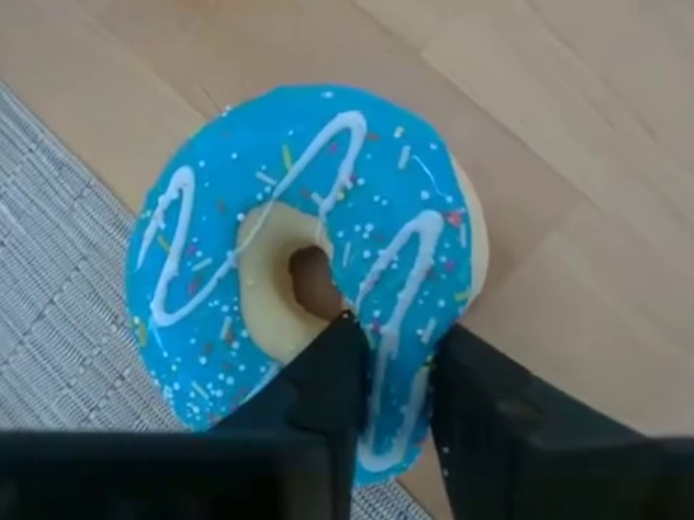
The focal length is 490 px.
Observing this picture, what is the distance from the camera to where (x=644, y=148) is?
11.4 cm

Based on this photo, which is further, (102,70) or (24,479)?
(102,70)

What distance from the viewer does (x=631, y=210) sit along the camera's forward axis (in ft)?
0.373

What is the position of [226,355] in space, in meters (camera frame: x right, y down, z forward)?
(-0.025, 0.020, 0.102)

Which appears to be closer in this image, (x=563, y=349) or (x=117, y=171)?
(x=563, y=349)

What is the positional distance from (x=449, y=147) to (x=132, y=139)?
8.9cm

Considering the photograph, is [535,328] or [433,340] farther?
[535,328]

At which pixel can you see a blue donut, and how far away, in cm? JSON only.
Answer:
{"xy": [204, 278], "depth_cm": 10.2}

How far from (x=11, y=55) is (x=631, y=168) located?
17.7cm

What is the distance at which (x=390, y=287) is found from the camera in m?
0.090

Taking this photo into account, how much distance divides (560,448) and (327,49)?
0.111m

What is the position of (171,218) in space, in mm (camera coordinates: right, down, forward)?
(-37, -9, 104)

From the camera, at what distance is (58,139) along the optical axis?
0.470 feet

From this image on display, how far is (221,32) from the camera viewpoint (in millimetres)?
134

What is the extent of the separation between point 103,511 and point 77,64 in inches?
5.73

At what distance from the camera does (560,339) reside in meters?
0.116

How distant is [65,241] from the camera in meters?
0.142

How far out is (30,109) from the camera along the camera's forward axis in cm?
14.5
